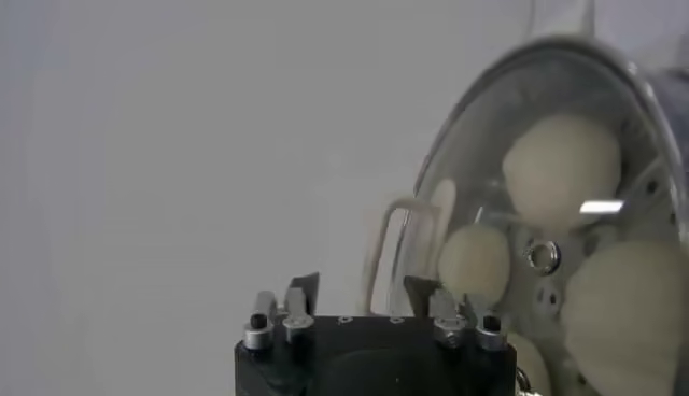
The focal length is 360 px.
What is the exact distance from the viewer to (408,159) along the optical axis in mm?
634

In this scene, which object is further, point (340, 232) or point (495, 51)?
point (495, 51)

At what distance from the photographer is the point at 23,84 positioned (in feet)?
1.633

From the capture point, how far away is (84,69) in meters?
0.518

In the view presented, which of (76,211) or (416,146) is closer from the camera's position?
(76,211)

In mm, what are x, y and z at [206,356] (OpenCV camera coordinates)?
(-212, 233, 540)

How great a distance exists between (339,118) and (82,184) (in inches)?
15.79

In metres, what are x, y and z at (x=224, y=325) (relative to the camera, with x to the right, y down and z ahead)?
(-0.186, 0.188, 0.547)

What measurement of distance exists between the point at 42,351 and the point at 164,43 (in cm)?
48.0

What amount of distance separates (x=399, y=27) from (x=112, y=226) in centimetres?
58.2

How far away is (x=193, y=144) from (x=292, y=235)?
0.209 meters

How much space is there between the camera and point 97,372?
506 mm

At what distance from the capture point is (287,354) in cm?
14.1

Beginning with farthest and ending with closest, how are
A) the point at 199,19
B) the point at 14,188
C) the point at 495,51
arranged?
the point at 495,51
the point at 199,19
the point at 14,188

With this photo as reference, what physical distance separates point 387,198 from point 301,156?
0.163 meters

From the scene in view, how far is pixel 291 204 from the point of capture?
580mm

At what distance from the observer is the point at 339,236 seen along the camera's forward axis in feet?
1.954

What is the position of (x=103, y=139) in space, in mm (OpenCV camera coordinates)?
(-354, -95, 518)

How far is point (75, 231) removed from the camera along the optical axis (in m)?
0.502

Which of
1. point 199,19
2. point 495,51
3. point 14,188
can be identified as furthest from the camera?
point 495,51

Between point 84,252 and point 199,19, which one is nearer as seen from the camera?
point 84,252

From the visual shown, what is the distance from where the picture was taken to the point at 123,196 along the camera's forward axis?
0.520 m

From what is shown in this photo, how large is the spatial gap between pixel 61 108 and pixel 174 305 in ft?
1.078
